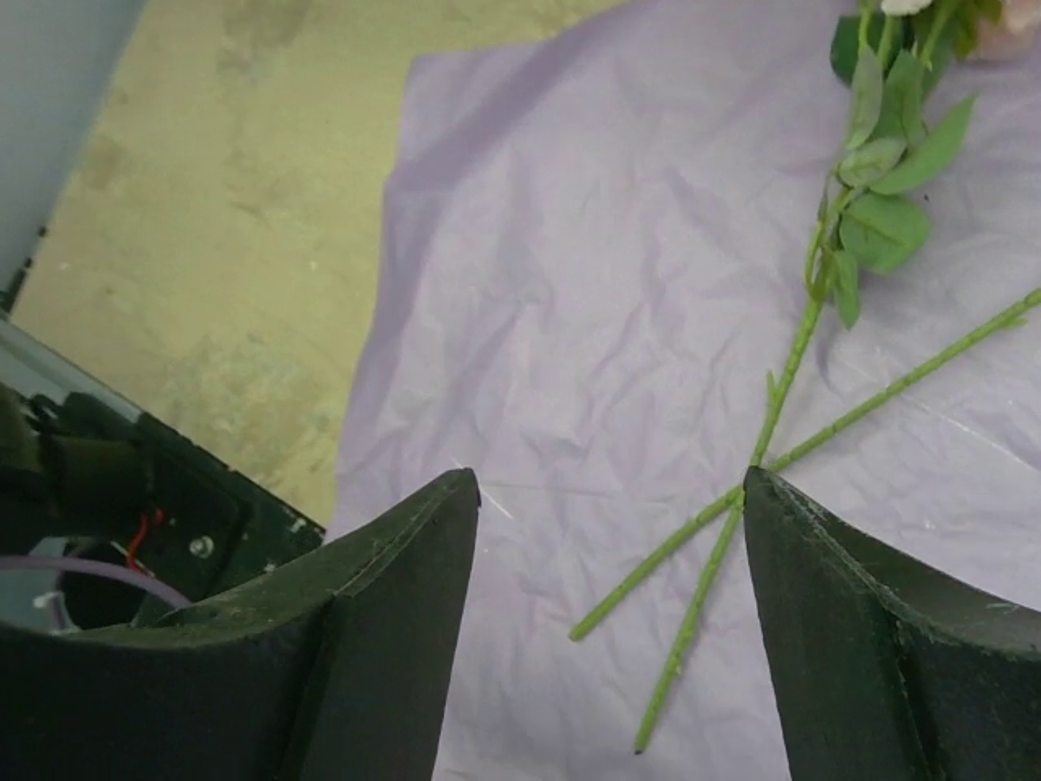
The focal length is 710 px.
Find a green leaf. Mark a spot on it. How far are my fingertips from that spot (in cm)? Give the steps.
Where the fingertips would meet: pixel (602, 526), depth ≈ 14.8 cm
Green leaf: pixel (926, 161), depth ≈ 27.8 cm
Ahead = object depth - fingertip depth = 27.8 - 14.8 = 13.0 cm
Right of the fingertips ≈ 12.7 cm
Down from the fingertips ≈ -12.1 cm
Straight-line distance = √(ahead² + right² + down²) = √(13.0² + 12.7² + (-12.1)²) = 21.8 cm
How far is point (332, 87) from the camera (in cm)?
48.0
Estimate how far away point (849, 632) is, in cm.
8.2
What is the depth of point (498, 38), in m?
0.435
